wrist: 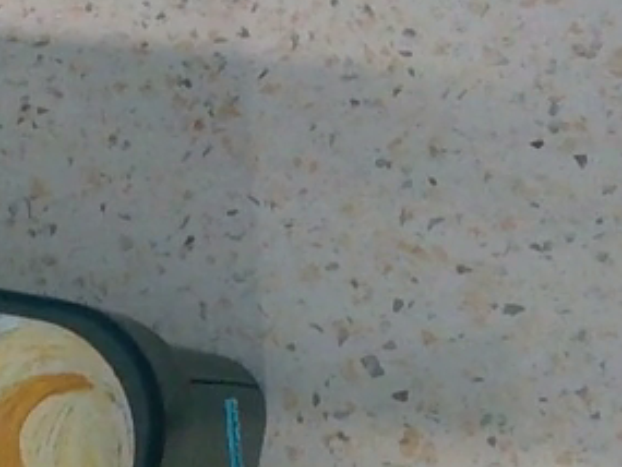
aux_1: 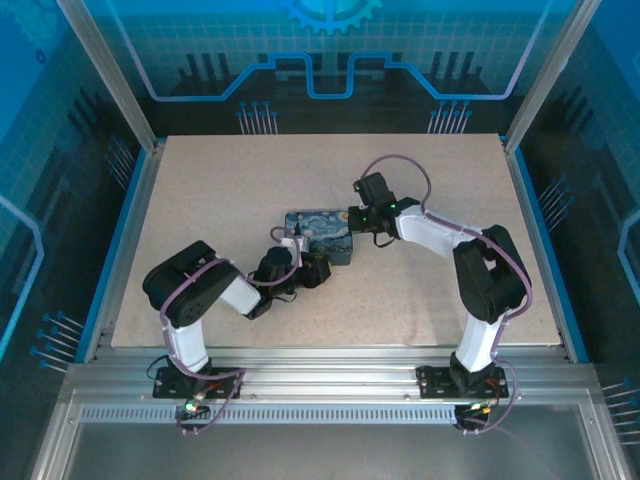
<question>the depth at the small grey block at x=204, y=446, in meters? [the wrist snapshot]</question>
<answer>Approximately 0.11 m.</answer>
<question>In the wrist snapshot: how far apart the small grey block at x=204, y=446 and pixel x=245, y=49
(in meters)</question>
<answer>Approximately 0.09 m.</answer>
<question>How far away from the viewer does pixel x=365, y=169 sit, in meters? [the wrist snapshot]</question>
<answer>Approximately 0.17 m.</answer>
